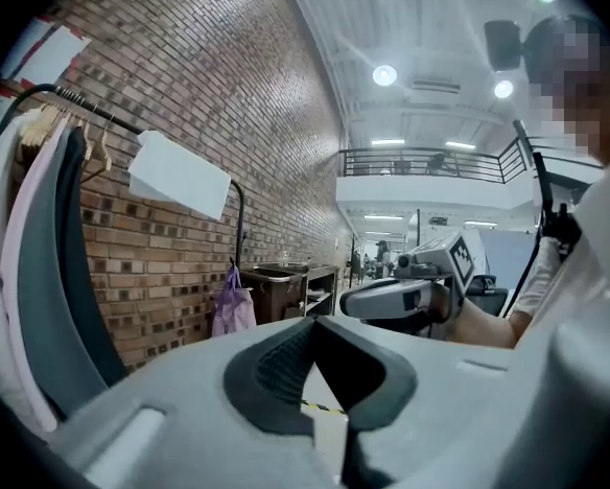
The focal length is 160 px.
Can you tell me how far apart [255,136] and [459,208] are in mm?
4260

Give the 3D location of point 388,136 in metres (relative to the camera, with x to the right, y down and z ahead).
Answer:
(2.824, -3.769, 4.383)

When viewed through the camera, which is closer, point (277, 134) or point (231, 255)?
point (231, 255)

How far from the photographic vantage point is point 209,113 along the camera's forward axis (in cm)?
70.5

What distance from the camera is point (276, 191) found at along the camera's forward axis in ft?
4.754

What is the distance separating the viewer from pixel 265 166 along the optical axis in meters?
1.264

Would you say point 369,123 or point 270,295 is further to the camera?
point 369,123

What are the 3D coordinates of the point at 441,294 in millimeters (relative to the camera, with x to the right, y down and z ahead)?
(171, 64, 154)

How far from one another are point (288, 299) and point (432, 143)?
6.814 meters

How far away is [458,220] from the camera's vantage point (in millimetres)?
2969

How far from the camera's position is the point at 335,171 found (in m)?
3.475

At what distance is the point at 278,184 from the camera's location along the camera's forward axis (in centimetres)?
146.8

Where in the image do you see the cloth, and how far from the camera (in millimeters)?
[180,177], 485 millimeters

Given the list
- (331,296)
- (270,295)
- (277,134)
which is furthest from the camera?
(331,296)

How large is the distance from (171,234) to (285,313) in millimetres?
741

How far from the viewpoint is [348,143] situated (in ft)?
14.611

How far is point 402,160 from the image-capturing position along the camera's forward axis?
3.133 meters

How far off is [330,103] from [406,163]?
90.12 inches
